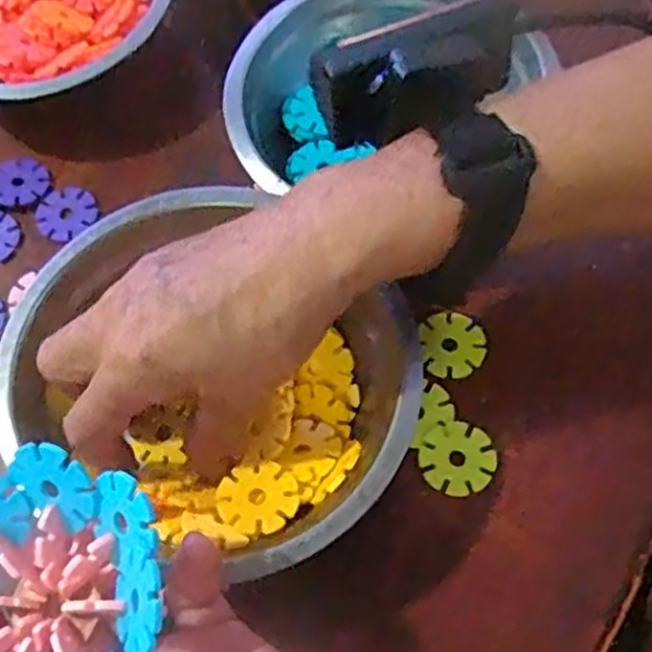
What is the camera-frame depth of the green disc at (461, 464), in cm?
31.6
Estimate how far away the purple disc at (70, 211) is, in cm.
38.7
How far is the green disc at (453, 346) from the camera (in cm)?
33.3
